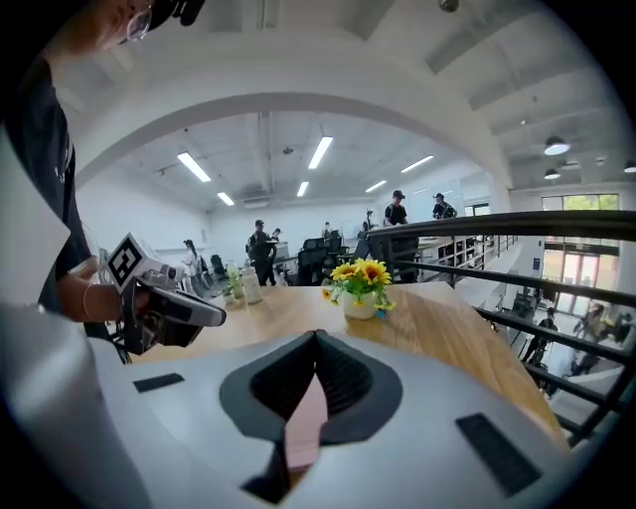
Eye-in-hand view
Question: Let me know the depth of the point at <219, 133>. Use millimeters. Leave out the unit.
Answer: 2079

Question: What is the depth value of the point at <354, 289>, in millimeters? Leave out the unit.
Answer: 401

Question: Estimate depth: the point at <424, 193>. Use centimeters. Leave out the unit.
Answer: 425.2

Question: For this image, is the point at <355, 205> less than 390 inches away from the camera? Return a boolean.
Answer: True

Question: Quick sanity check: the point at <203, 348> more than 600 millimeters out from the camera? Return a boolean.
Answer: False

